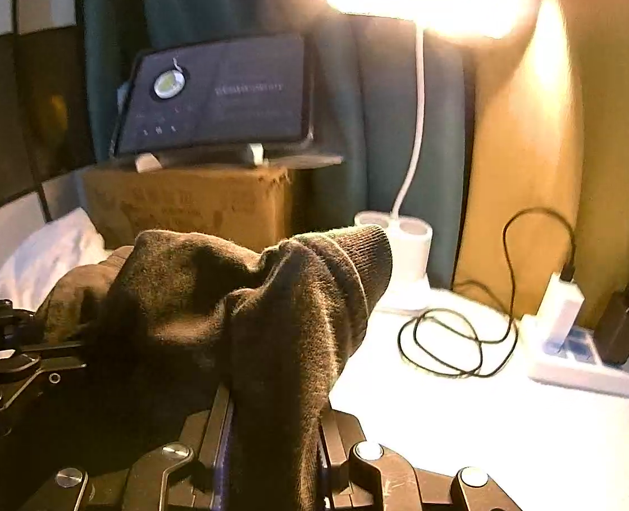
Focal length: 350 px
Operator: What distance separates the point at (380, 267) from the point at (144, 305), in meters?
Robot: 0.088 m
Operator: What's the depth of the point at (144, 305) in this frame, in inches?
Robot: Roughly 4.7 in.
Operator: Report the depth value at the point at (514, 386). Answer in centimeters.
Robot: Around 26.9 cm.
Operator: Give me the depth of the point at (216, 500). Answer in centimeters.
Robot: It's about 6.1 cm away.
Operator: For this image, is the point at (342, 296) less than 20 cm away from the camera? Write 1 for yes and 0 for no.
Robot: 1
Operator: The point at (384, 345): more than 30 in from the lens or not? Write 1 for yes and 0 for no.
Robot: 0
